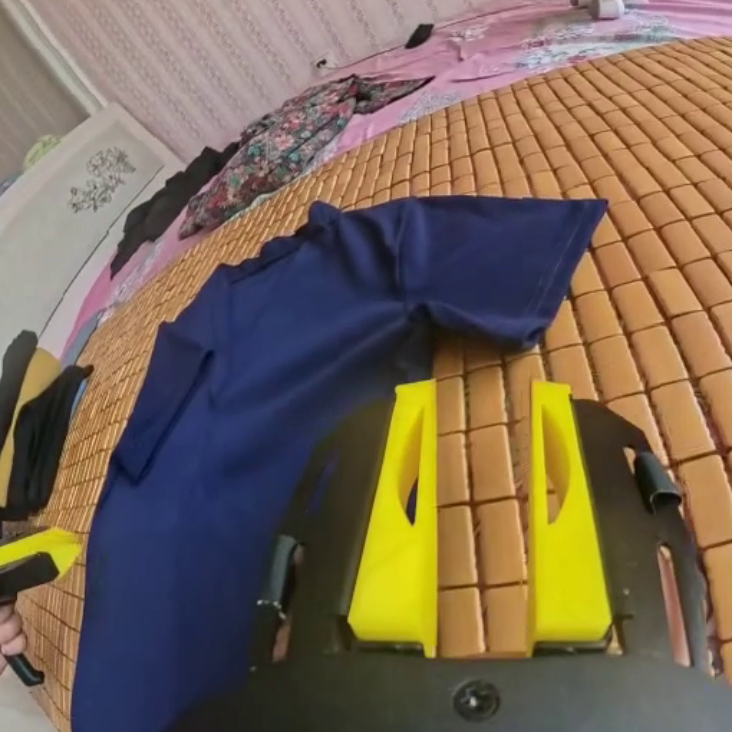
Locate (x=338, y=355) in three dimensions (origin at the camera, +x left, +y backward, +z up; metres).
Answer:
(0.021, -0.296, 0.008)

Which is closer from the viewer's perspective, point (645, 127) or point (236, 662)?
point (236, 662)

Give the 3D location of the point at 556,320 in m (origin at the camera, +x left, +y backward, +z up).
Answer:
(-0.105, -0.207, 0.027)

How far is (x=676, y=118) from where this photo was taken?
244mm

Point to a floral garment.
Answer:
(283, 132)

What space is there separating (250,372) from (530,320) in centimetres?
24.5

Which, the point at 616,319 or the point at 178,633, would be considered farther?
the point at 178,633

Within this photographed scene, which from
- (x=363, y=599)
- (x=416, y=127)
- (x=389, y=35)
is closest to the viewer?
(x=363, y=599)

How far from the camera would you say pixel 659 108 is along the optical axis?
263mm

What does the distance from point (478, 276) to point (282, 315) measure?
198 millimetres

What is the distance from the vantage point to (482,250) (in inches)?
10.66

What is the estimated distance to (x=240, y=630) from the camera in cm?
21.3

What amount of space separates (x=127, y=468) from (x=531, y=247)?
1.429ft

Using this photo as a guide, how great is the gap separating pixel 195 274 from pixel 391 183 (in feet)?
1.266

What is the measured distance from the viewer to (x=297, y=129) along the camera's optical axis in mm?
667

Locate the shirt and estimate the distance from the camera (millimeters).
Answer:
[263,371], 346 millimeters

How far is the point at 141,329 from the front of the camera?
677 mm

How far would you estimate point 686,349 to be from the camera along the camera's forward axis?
150 mm

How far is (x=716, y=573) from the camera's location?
98 millimetres
